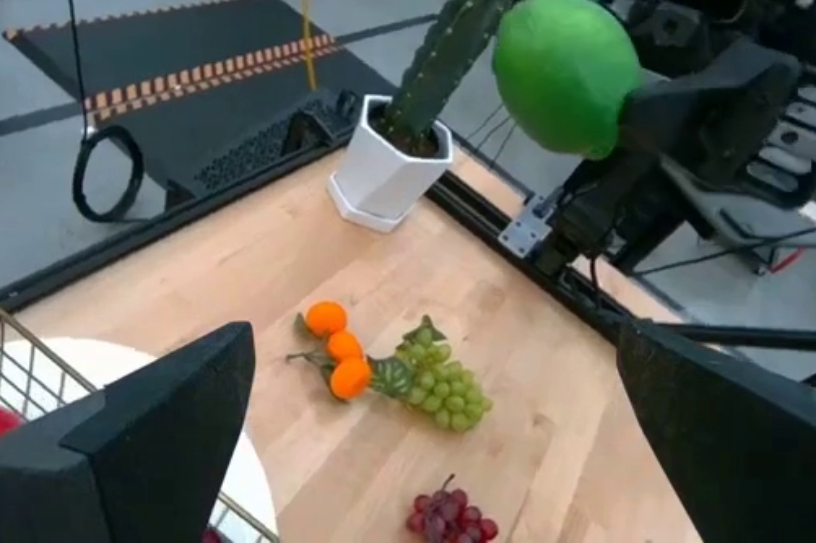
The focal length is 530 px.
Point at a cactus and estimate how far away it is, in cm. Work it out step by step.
Location: (464, 30)
Edges: (422, 42), (466, 70)
Size in pixels = sqrt((466 - 422)**2 + (70 - 42)**2) = 52 px
Physical size ~ 5.9 cm
Distance = focal length * physical size / size in pixels = 530 * 5.9 / 52 = 60.1 cm
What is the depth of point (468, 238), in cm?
82.4
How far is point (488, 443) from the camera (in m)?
0.59
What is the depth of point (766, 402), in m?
0.07
